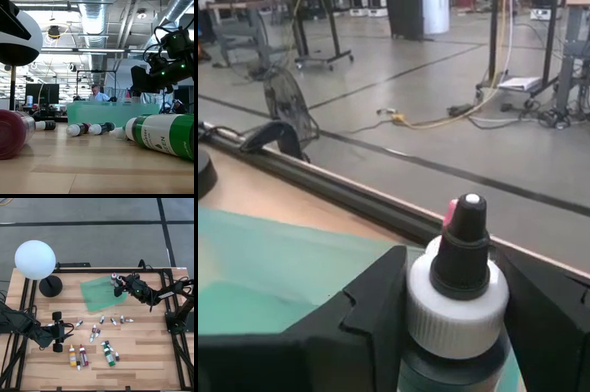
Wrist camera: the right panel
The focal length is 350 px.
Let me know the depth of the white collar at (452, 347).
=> About 8.5cm from the camera.
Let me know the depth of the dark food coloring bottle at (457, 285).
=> About 8.4cm from the camera.
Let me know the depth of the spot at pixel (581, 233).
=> About 150.5cm from the camera.
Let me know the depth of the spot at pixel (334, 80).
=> About 413.9cm from the camera.
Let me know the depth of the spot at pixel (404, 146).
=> About 248.9cm from the camera.
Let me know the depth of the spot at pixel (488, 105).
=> About 298.3cm from the camera.
